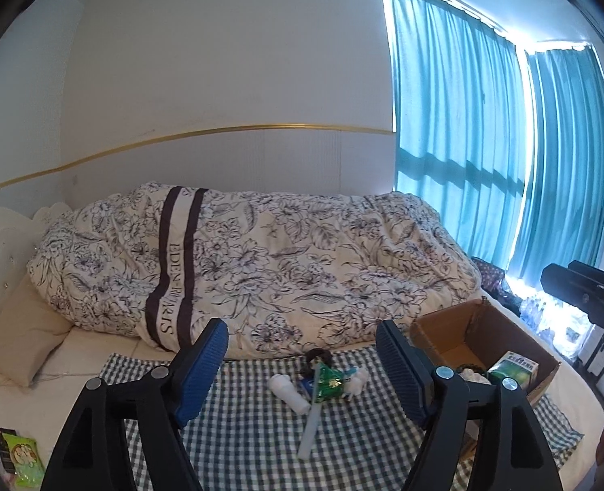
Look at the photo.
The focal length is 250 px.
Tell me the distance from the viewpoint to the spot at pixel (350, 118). 119.4 cm
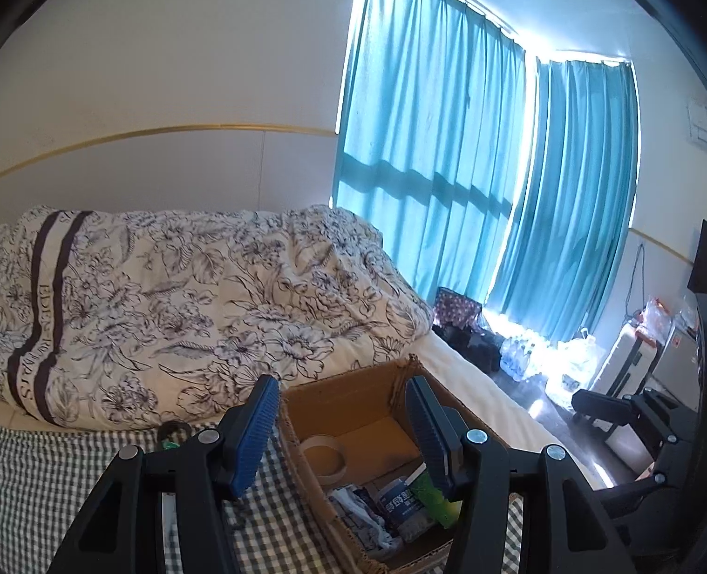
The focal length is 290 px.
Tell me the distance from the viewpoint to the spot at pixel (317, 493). 22.9 cm
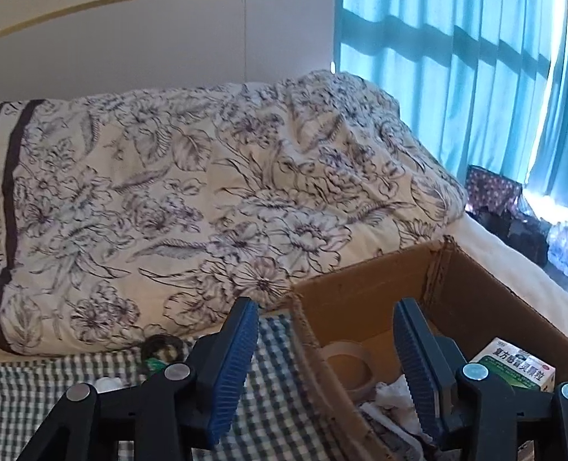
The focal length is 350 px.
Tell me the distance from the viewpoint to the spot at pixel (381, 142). 70.1 cm
